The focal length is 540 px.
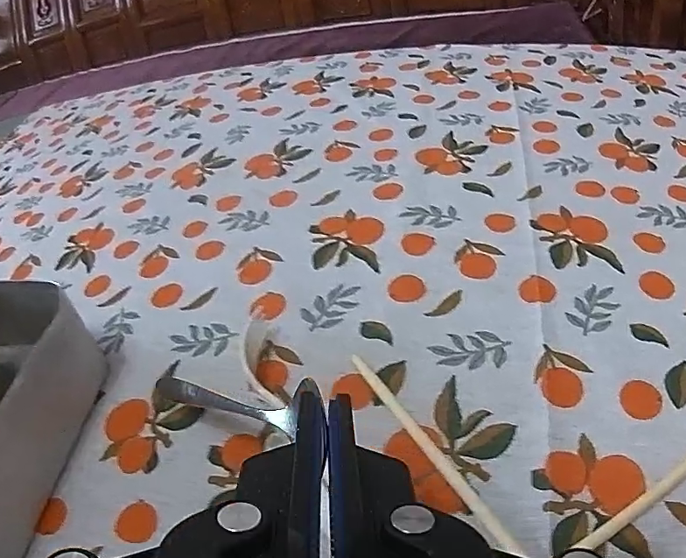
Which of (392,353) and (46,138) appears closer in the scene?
(392,353)

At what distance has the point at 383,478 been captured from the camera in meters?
0.094

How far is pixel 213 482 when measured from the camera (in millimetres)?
218

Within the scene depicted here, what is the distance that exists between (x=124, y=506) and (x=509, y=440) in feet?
0.559

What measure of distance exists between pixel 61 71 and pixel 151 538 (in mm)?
1647

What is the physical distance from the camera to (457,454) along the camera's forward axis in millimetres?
210

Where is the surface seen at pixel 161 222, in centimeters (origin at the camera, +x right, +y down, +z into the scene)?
(-13.7, -4.3, 38.9)

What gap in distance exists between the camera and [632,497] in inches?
6.99

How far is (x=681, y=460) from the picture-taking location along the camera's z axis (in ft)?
0.599

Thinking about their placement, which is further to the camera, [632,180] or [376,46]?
[376,46]

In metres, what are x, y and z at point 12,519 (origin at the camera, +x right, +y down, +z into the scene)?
(-0.146, 0.107, 0.190)

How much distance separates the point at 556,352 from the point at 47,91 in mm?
1530

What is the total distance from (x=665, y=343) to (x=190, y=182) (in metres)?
0.362

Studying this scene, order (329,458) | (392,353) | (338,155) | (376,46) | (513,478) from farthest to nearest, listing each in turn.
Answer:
(376,46) → (338,155) → (392,353) → (513,478) → (329,458)

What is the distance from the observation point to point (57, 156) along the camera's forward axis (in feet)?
1.823

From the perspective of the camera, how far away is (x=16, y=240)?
0.418m

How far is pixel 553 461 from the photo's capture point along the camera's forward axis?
7.80 inches

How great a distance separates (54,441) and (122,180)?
29.7 centimetres

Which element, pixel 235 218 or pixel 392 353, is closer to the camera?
pixel 392 353

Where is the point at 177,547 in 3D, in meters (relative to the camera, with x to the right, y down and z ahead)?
(-0.025, 0.041, 0.072)

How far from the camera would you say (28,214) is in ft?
1.490

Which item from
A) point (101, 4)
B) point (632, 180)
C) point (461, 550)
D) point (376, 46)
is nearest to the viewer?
point (461, 550)

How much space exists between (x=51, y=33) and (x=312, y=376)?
164.7 cm
